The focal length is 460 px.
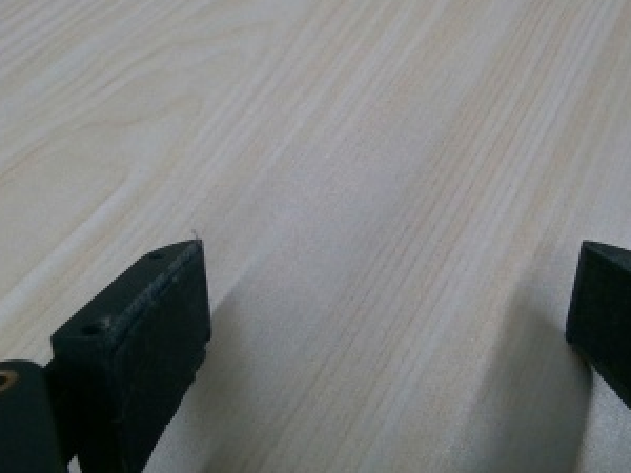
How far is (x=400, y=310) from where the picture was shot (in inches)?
4.12

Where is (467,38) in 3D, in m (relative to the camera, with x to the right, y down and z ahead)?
(0.050, -0.065, 0.146)

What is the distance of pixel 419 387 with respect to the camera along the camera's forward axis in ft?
0.32

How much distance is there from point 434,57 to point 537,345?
0.305 ft

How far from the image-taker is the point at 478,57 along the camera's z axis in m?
0.14

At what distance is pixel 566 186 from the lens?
4.62 inches

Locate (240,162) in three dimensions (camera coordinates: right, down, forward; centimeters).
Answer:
(-2.0, -2.0, 12.7)

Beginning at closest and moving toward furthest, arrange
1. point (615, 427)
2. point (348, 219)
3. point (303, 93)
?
point (615, 427) → point (348, 219) → point (303, 93)

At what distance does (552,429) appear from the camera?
0.09 metres

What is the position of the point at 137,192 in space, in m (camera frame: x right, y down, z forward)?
(-0.047, -0.012, 0.125)

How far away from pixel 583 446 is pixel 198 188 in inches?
4.27

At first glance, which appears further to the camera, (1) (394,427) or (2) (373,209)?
(2) (373,209)

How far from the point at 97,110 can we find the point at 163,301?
0.09m

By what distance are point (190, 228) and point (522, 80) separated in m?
0.11

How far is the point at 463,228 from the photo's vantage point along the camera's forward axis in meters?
0.11

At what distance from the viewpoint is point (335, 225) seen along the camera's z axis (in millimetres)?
116

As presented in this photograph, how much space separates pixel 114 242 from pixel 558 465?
11.3 cm

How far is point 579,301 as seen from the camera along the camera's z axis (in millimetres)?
84

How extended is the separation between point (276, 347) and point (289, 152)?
5.5cm

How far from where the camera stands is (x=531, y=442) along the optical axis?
9.0 cm

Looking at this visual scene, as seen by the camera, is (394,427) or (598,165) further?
(598,165)

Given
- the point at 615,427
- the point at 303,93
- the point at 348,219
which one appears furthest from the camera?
the point at 303,93
